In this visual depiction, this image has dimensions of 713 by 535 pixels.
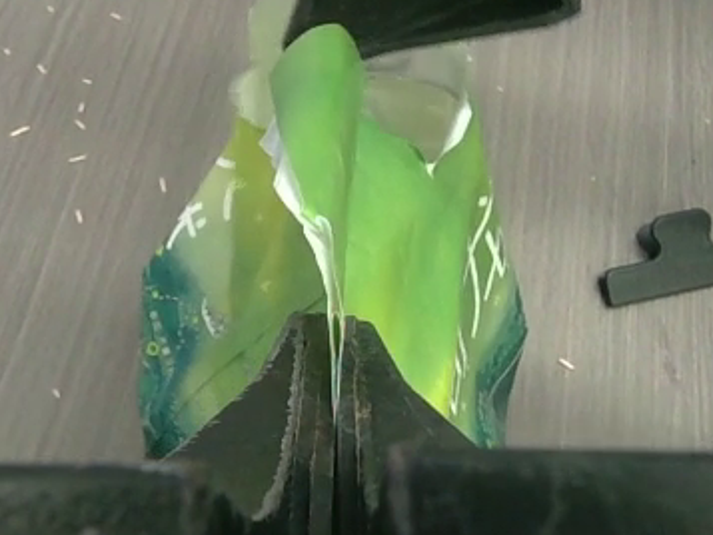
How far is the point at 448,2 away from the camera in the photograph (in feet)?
0.625

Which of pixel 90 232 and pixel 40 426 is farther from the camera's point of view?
pixel 90 232

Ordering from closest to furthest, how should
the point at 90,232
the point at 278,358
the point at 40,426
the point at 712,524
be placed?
the point at 712,524
the point at 278,358
the point at 40,426
the point at 90,232

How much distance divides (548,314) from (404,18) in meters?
0.275

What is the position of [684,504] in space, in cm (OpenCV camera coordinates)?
(1.4, 1.0, 3.4)

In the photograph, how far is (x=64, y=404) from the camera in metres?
0.419

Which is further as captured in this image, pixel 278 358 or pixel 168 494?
pixel 278 358

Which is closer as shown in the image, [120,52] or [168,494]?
[168,494]

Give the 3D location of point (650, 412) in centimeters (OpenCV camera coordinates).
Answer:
(15.5, 7.6, 41.8)

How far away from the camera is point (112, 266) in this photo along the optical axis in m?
0.450

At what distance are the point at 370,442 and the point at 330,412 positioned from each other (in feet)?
0.041

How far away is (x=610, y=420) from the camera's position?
1.364 feet

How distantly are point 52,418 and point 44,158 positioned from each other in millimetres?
163

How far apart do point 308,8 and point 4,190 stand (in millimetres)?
339

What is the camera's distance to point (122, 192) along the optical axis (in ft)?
1.539

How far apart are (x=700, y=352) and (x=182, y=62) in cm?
35.9

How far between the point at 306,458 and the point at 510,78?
45.6 centimetres

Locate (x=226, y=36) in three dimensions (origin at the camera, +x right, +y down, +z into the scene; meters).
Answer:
(-0.086, -0.154, 0.515)

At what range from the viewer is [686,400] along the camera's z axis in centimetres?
42.0

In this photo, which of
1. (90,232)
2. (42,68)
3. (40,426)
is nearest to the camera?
(40,426)

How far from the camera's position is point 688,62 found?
509mm

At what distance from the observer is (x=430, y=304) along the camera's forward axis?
0.686 feet

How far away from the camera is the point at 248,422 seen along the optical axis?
0.302 feet
